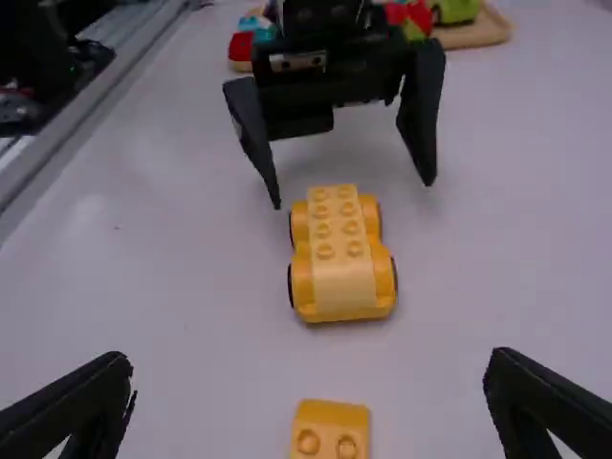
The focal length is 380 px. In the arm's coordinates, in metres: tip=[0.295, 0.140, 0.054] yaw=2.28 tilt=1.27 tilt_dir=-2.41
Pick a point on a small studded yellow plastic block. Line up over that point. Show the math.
Small studded yellow plastic block: at (330, 429)
Going straight down, the gripper lands: below the image
Error right in the image: about 0.000 m
Error up in the image: about 0.012 m
Image right, in the arm's axes = (cos(yaw), sin(yaw)) = (cos(2.28), sin(2.28)) = (-0.651, 0.759)
Image up, in the arm's axes = (-sin(yaw), cos(yaw)) = (-0.759, -0.651)
Move = error right * image right + error up * image up = 0.000 * (-0.651, 0.759) + 0.012 * (-0.759, -0.651) = (-0.009, -0.008) m
Goal = tip + move = (0.295, 0.140) + (-0.009, -0.008) = (0.286, 0.132) m
Distance to move = sqrt((-0.009)^2 + (-0.008)^2) = 0.012 m
Lined up before the move (within 0.02 m)? 0.012 < 0.02, so yes
